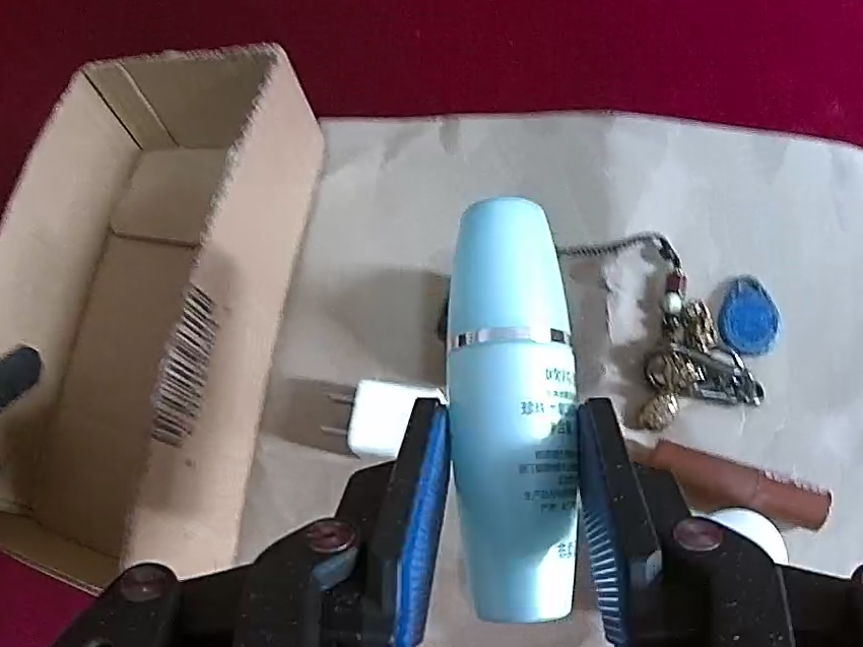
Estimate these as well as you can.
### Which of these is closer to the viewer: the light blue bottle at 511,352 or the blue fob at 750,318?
light blue bottle

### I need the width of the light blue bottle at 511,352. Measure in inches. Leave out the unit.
1.0

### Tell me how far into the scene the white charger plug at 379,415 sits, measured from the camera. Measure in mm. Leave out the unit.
208

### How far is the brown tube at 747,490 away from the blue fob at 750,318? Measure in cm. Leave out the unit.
7.0

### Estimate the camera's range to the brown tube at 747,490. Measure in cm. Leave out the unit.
20.1

